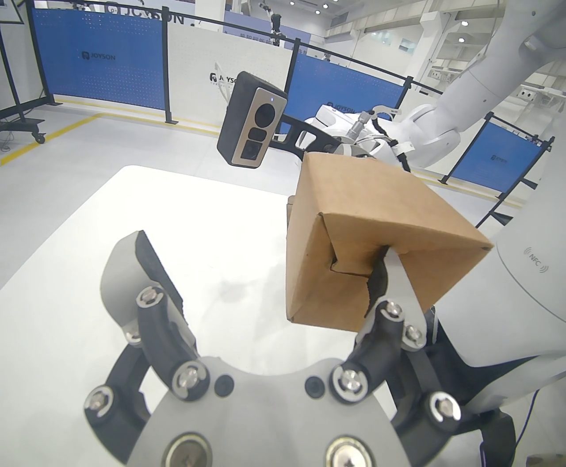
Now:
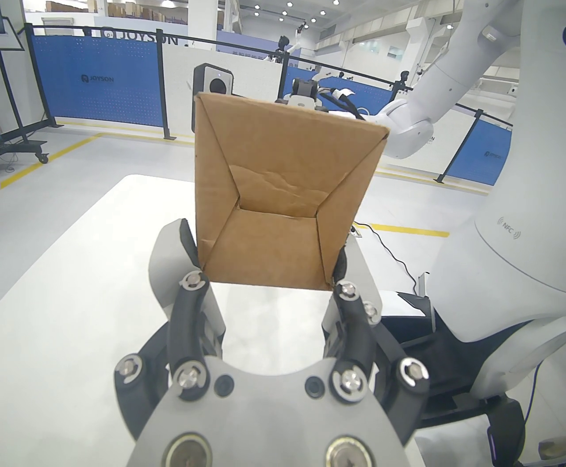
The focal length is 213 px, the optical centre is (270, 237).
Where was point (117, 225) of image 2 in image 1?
[114, 225]
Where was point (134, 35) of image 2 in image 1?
[139, 12]
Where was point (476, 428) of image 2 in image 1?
[468, 442]
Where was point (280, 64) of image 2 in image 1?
[290, 51]
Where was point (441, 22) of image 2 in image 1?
[456, 17]
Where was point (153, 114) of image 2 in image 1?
[155, 96]
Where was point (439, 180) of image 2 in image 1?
[443, 181]
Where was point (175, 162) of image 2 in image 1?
[177, 148]
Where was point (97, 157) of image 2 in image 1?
[95, 139]
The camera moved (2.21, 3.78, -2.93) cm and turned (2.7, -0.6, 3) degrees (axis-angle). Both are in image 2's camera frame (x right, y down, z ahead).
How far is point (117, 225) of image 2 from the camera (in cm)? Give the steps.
In image 1: (114, 225)
Lens distortion: small
Without the rotation = (114, 225) rotated by (-2.7, 0.6, -3) degrees = (117, 243)
Parallax in y = 243 - 225 = 18 px
Pixels from centre = 243 - 237 = 6 px
Depth = (focal length * move down - pixels from centre * move ahead) / parallax = (213 * 3.78 - 6 * (-2.93)) / 18 = (805.14 - (-17.58)) / 18 = 822.72 / 18 = 45.7 cm
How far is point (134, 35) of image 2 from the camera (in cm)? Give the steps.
In image 1: (139, 12)
Lens distortion: too large to triangulate
Depth: about 223.0 cm
